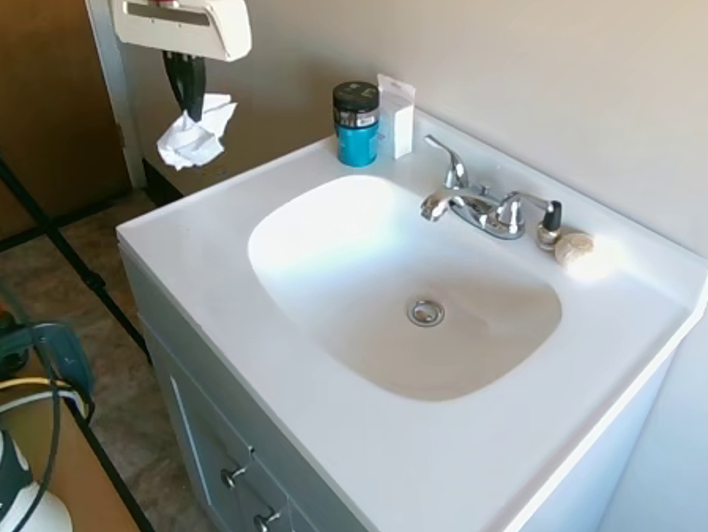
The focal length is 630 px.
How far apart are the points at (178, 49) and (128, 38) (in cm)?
8.9
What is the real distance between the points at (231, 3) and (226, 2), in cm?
0.6
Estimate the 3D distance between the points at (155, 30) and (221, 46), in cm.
10.9
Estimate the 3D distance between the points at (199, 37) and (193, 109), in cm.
10.8
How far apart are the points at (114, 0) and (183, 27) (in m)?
0.117
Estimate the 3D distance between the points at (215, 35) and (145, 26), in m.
0.116
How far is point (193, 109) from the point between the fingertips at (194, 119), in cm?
2.4
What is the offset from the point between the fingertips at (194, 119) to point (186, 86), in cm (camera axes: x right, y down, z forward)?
0.2, -3.8, -3.5
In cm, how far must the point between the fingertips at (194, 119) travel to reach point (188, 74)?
6.8
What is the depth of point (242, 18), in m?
0.720
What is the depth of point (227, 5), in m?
0.703
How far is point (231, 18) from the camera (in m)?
0.706
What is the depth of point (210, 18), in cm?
70.6
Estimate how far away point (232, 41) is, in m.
0.712
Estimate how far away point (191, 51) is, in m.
0.745
